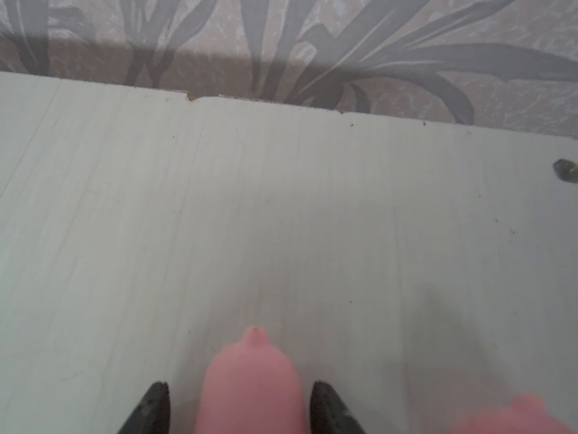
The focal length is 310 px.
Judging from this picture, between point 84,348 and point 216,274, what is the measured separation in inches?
2.04

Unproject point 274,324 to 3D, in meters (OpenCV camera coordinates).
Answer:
(-0.006, 0.036, 0.112)

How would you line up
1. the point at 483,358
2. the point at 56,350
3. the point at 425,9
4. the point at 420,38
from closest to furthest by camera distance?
the point at 56,350
the point at 483,358
the point at 425,9
the point at 420,38

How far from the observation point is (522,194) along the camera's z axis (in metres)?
0.15

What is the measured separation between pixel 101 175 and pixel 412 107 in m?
0.37

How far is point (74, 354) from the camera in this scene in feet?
0.32

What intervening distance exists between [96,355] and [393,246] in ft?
0.38

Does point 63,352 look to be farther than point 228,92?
No

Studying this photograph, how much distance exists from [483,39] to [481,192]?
0.846ft

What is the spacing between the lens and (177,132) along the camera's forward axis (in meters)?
0.14

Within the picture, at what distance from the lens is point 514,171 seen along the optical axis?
0.16m

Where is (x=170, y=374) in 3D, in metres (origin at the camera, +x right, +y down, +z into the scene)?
(-0.040, 0.050, 0.099)

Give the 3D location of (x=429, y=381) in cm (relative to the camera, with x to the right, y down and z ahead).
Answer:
(4.5, 5.1, 11.3)

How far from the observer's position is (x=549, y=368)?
0.12m

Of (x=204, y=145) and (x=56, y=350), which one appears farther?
(x=204, y=145)

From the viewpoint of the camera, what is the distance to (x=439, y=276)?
130 mm

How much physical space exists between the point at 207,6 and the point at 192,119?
20.6 centimetres

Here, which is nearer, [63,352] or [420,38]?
[63,352]

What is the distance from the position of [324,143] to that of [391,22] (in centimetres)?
22.9

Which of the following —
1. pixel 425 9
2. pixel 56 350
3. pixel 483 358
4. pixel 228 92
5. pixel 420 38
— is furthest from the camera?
pixel 228 92

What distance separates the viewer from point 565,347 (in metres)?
0.12

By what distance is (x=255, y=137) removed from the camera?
5.81 inches

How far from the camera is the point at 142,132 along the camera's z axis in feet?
0.46
